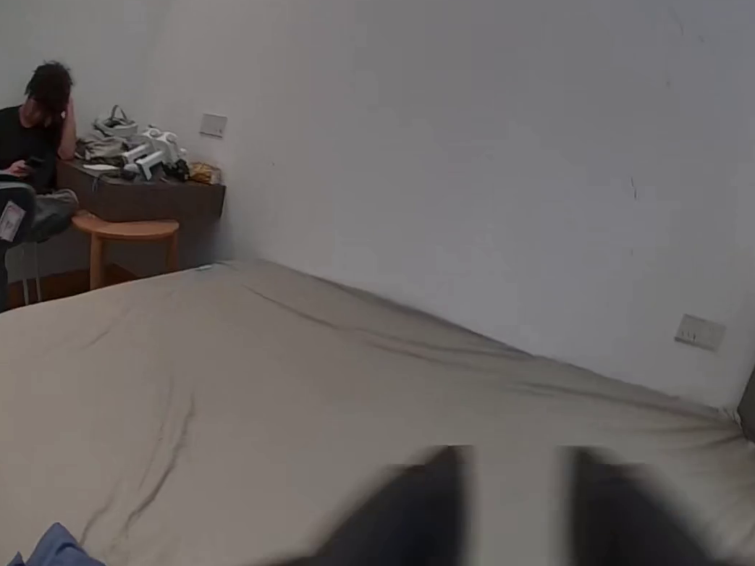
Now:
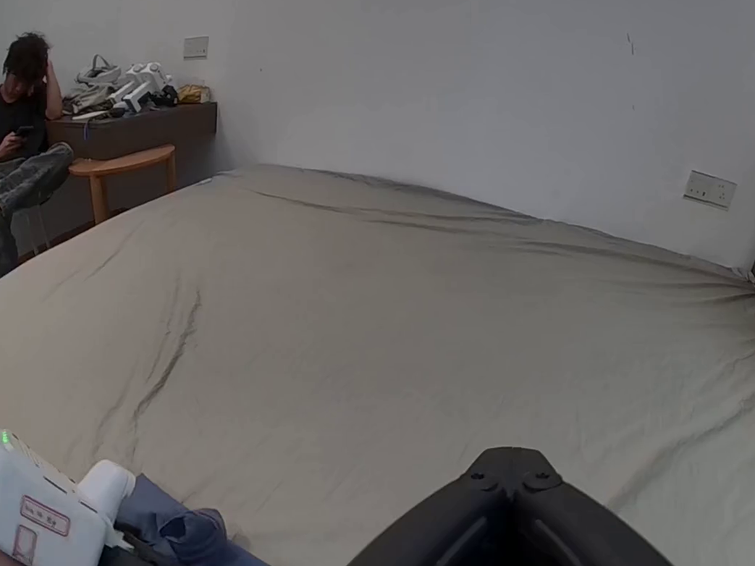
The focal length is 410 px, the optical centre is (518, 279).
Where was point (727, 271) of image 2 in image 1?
[713, 412]
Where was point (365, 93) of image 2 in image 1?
[373, 208]
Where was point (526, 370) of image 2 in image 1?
[520, 523]
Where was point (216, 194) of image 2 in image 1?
[214, 285]
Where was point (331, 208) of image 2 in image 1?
[329, 324]
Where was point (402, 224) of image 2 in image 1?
[399, 351]
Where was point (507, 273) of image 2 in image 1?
[501, 415]
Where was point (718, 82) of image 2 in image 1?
[714, 228]
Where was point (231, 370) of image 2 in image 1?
[225, 494]
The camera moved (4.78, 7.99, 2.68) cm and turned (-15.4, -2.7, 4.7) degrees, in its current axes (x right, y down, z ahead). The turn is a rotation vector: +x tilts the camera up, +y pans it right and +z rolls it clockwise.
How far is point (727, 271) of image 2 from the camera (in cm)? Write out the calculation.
In image 1: (713, 412)
Lens distortion: too large to triangulate
Estimated depth ≈ 134.6 cm
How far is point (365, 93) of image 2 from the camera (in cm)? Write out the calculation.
In image 1: (373, 208)
Lens distortion: too large to triangulate
Estimated depth ≈ 131.1 cm
